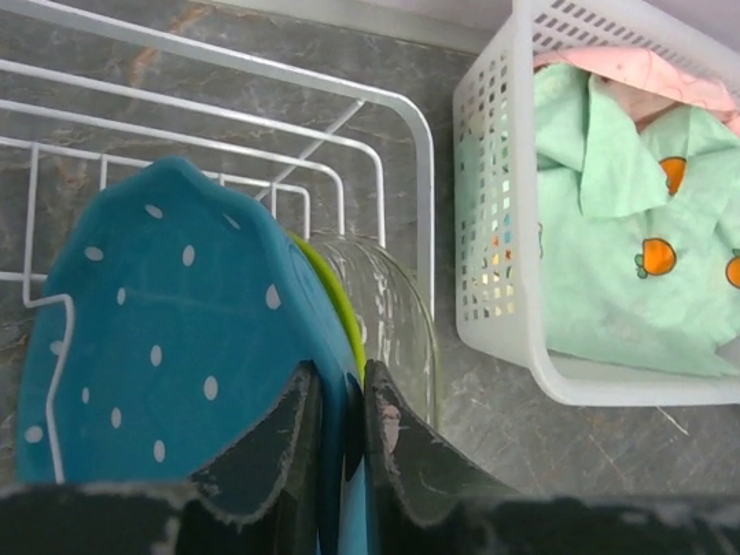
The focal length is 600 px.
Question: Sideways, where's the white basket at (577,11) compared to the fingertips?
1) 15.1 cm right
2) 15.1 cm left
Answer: 1

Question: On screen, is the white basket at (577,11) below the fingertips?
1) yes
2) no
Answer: 2

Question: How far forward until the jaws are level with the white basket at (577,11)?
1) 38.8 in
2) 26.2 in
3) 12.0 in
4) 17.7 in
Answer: 3

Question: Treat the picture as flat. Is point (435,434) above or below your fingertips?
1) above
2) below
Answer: 2

